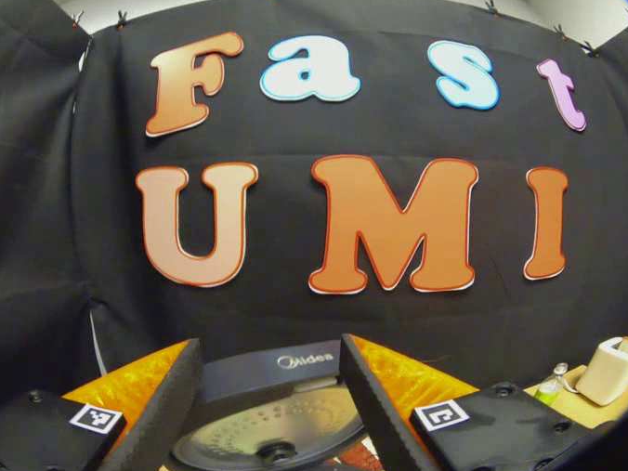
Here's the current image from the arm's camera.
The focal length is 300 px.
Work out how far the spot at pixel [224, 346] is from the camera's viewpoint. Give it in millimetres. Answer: around 628 millimetres
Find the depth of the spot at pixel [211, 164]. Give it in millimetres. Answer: around 601 millimetres
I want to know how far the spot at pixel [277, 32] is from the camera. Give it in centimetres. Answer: around 59.4 centimetres
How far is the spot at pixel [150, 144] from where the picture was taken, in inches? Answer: around 24.3 inches
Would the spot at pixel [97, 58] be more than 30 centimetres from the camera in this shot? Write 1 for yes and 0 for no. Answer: 1
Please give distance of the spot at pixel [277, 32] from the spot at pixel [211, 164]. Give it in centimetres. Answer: around 44.5 centimetres
